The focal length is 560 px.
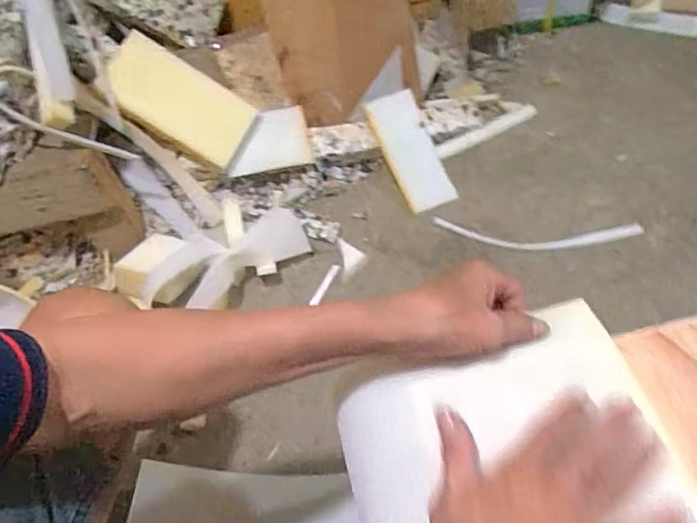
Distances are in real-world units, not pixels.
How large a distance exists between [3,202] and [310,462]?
575 mm

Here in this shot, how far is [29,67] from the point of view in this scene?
80.3cm

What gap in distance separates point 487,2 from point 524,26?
0.637ft

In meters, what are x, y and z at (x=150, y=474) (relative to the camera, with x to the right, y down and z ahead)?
(-0.238, 0.256, 0.674)

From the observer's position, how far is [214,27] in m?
1.058

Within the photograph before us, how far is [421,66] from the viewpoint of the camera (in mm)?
1057

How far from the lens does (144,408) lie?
349 millimetres

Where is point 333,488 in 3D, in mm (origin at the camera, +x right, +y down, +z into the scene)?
(-18, 280, 693)

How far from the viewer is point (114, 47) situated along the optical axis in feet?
3.092

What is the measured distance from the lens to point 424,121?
103.9 centimetres

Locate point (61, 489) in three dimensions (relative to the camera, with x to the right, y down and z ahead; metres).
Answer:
(-0.214, 0.170, 0.418)

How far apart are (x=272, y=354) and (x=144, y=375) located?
0.079 meters

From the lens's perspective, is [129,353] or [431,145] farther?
[431,145]

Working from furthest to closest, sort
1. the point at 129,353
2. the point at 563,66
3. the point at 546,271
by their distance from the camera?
1. the point at 563,66
2. the point at 546,271
3. the point at 129,353

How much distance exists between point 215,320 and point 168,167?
67.9 centimetres

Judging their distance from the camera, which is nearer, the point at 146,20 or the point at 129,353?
the point at 129,353

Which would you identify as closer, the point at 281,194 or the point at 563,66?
the point at 281,194

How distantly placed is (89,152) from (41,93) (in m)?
0.100

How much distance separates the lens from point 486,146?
1.044 metres

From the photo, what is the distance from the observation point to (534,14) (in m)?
1.270

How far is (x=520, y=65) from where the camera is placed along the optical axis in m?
1.205

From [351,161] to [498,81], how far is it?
1.346ft

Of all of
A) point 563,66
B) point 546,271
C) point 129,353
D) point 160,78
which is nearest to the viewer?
point 129,353
